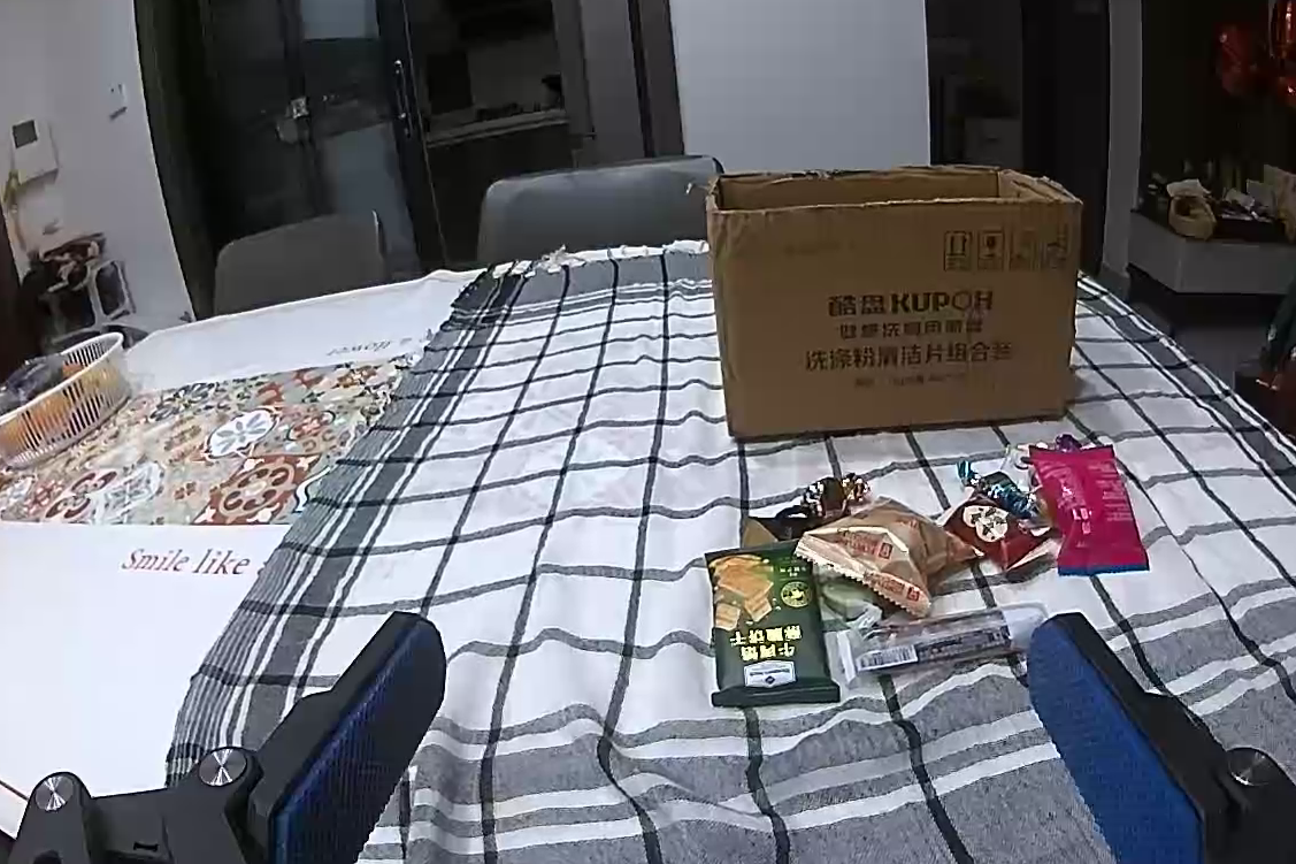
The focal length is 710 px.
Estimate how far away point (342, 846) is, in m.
0.064
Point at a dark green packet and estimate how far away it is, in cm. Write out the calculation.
Position in the image: (766, 613)
Edge pixels: (712, 626), (822, 621)
Size in pixels = sqrt((822 - 712)^2 + (626 - 621)^2) = 110 px
True size: about 4.7 cm
Distance = focal length * true size / size in pixels = 710 * 4.7 / 110 = 30.3 cm
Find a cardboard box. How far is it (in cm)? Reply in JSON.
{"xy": [874, 297], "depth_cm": 41.1}
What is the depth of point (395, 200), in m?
1.706
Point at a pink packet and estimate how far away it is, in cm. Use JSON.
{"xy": [1079, 484], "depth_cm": 33.7}
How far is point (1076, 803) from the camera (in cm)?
21.5
